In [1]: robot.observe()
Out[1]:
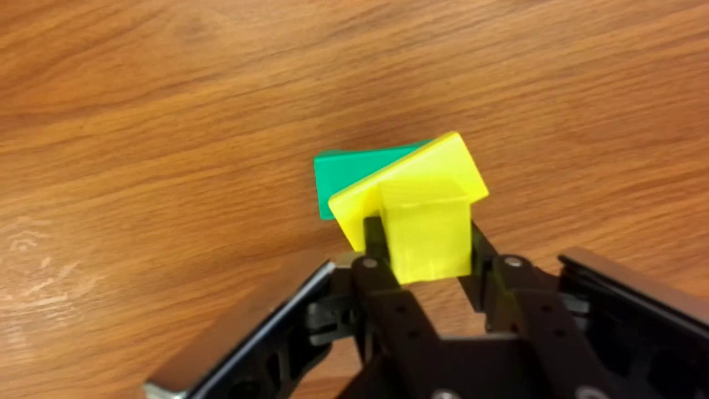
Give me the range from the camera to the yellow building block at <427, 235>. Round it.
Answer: ~14 cm
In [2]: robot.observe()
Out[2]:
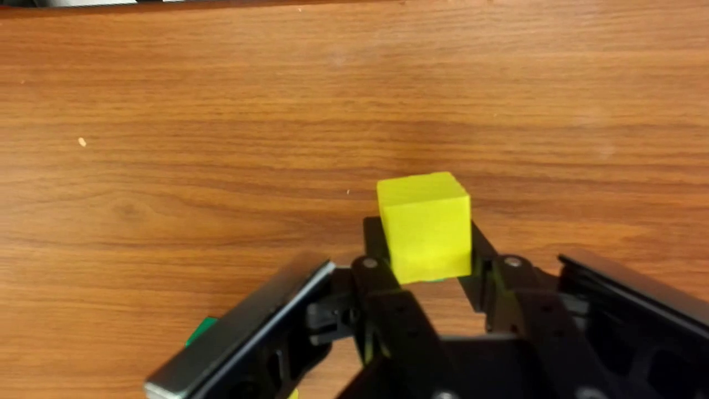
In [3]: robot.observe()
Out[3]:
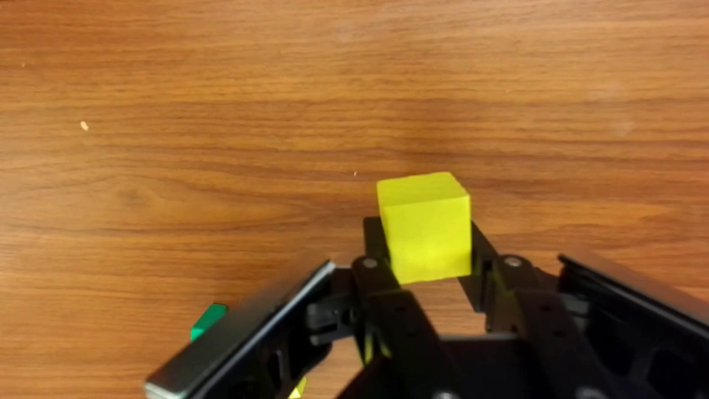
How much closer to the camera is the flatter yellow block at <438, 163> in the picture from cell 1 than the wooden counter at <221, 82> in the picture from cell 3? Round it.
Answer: 7 cm
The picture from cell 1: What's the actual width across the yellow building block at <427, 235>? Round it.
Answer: ~3 cm
